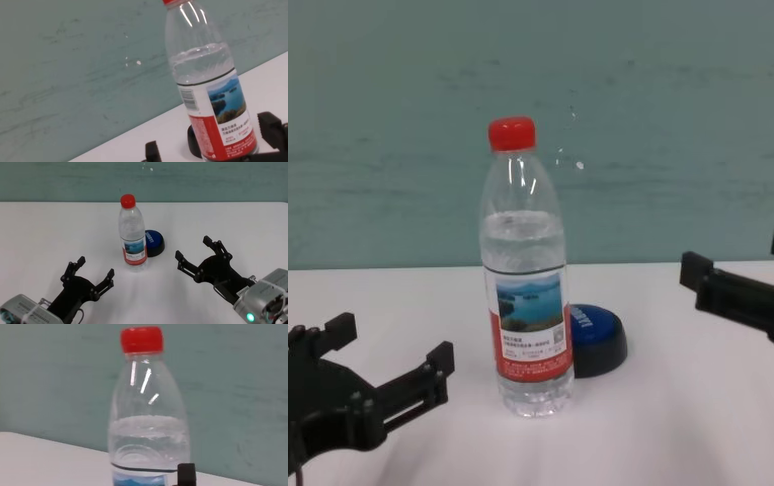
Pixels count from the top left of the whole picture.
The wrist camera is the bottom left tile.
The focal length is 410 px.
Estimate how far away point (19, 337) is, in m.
0.87
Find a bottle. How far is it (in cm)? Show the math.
Pixel: (148, 447)
Edge pixels: (108, 448), (189, 448)
Apparent span = 189 - 108 = 81 px
True span: about 6.2 cm
Depth = focal length * true span / apparent span = 410 * 6.2 / 81 = 31.4 cm
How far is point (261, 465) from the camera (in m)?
0.59
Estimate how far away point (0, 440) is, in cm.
89.1
